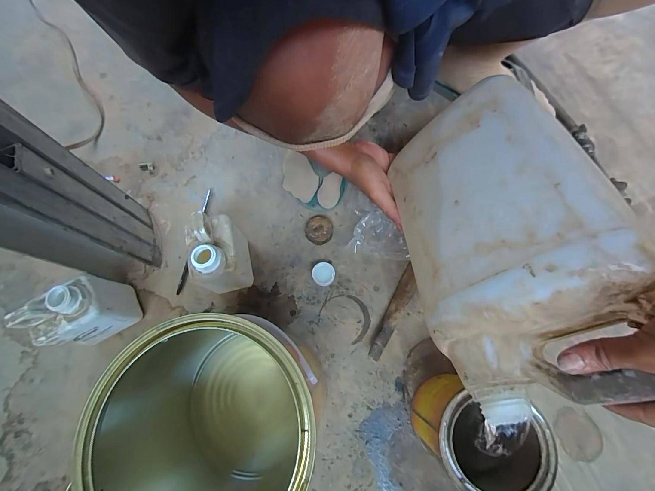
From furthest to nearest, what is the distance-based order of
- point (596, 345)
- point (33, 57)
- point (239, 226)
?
point (33, 57) → point (239, 226) → point (596, 345)

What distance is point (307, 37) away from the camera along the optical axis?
143mm

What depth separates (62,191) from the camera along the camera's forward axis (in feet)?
1.06

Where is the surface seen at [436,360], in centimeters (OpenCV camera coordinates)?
(15.7, 16.6, 44.4)

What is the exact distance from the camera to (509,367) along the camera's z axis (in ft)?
0.86

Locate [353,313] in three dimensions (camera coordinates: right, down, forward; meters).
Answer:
(0.040, 0.104, 0.472)

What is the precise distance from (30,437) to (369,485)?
1.558 feet

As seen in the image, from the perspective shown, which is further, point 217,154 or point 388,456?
point 217,154

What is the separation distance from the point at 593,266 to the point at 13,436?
707mm

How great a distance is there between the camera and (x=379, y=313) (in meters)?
0.47

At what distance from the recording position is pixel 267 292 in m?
0.48

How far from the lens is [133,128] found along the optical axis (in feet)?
1.97

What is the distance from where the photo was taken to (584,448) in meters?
0.41

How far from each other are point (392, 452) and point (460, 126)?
41.5cm

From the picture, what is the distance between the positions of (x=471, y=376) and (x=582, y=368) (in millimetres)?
82

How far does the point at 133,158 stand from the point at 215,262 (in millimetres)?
354

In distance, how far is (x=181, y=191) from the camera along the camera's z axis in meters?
0.54

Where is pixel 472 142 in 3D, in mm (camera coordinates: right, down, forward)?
(146, -104, 314)

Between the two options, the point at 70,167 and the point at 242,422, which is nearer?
the point at 70,167

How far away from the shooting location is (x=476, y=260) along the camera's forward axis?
0.27m

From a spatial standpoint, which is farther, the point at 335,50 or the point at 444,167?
the point at 444,167

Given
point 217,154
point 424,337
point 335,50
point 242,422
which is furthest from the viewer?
point 217,154

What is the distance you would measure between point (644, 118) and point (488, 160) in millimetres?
535
